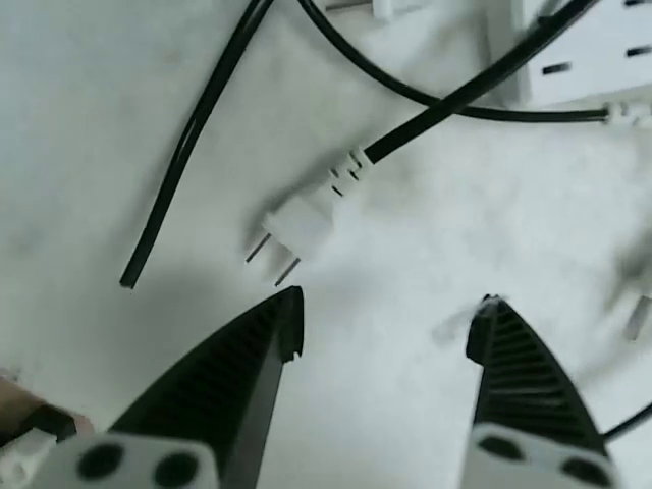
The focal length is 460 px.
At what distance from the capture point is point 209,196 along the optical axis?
0.504 ft

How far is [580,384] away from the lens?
0.164 meters

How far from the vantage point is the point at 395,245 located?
154mm

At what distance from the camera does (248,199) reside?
6.03 inches

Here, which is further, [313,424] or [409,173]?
[313,424]

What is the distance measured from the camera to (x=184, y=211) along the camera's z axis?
6.13 inches

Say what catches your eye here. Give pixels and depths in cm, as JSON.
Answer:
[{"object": "white outlet block", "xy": [585, 46], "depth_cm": 11.6}, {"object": "loose white two-prong plug", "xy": [299, 227], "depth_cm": 15.4}]

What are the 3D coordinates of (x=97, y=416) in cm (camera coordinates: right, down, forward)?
(-9.2, 6.6, 17.9)

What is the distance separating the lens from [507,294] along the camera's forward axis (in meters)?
0.157

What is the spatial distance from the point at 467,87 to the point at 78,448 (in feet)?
0.389

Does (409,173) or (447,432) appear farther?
(447,432)

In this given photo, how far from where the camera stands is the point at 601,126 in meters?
0.141

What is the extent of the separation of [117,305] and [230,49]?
0.097 metres

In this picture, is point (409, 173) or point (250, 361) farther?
point (409, 173)

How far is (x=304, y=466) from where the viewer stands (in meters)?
0.180

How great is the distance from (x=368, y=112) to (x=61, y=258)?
0.118m

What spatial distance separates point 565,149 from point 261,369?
113mm

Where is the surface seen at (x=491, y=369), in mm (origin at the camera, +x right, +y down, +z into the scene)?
(34, 27, 100)
